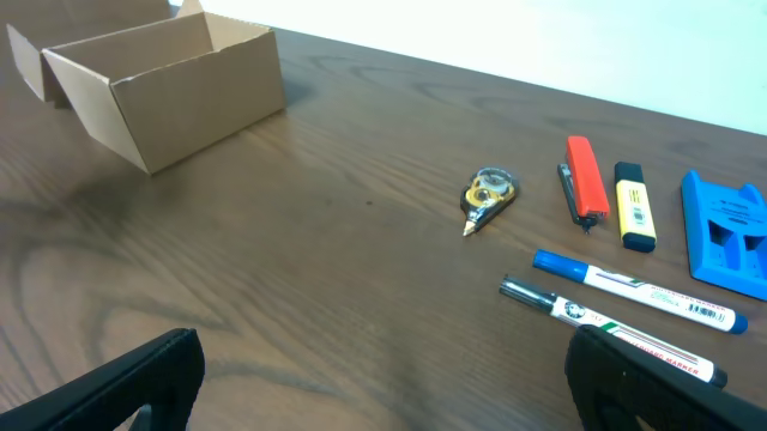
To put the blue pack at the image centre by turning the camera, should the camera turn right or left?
right

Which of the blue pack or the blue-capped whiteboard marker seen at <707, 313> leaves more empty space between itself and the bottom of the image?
the blue pack

